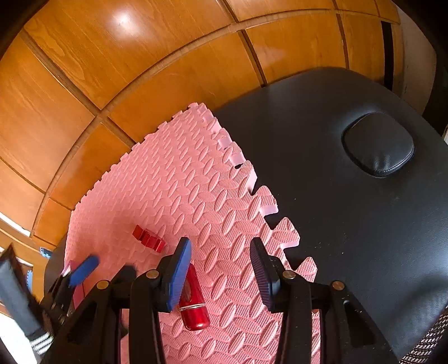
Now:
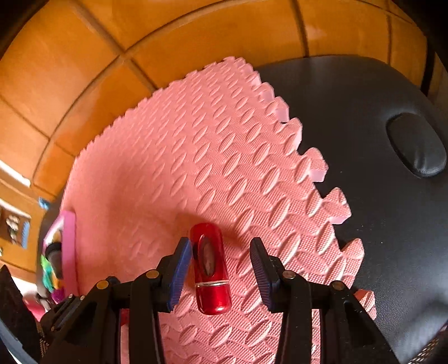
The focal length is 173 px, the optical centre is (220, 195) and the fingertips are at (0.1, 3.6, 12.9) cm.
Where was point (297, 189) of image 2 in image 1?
[250, 225]
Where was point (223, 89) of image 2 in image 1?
[189, 141]
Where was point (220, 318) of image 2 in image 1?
[205, 334]
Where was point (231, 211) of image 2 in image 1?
[201, 251]
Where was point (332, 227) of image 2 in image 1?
[282, 252]
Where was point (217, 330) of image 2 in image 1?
[205, 344]
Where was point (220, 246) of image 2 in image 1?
[195, 280]
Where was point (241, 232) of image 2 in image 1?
[210, 267]
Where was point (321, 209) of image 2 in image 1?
[272, 238]
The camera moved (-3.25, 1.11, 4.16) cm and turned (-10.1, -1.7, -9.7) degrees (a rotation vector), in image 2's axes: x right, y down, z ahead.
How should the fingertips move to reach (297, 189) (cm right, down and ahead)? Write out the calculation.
In image 1: (250, 225)
Lens distortion: too large to triangulate
Depth by eye ≈ 13.9 cm
Right of the camera ≈ 6.6 cm
Down from the camera ≈ -0.6 cm
From the fingertips = (right, down, depth) - fingertips = (6.6, -0.6, 13.9) - (0.1, 3.6, 12.9) = (6.5, -4.2, 1.0) cm
Would the fingertips close on that exact spot? no
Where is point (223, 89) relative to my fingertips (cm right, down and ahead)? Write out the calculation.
In image 1: (189, 141)
Lens distortion: too large to triangulate
Depth by eye ≈ 24.0 cm
Right of the camera ≈ 0.5 cm
Down from the camera ≈ -17.1 cm
From the fingertips = (right, down, depth) - fingertips = (0.5, -17.1, 24.0) - (0.1, 3.6, 12.9) = (0.4, -20.7, 11.1) cm
Would the fingertips close on that exact spot? no
